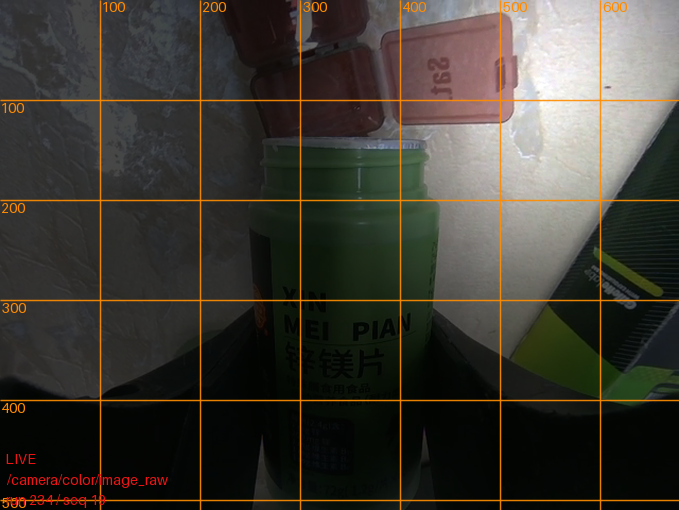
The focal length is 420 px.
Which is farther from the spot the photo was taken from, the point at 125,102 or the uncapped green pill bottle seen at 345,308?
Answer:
the point at 125,102
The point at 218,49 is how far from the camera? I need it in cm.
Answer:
13.5 centimeters
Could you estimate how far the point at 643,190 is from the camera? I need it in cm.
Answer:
18.6 centimeters
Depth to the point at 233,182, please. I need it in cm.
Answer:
15.7 centimeters
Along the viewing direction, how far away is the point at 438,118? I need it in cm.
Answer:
12.6 centimeters
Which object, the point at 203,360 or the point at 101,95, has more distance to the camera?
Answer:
the point at 101,95
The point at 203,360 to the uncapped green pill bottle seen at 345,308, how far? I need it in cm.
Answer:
3.3 centimeters
